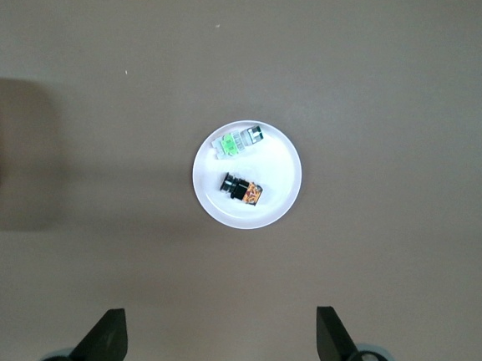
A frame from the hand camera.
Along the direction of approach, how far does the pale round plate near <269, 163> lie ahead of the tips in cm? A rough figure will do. 40 cm
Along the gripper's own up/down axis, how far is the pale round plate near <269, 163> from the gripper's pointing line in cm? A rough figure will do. up 7 cm
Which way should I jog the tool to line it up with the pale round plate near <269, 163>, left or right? right
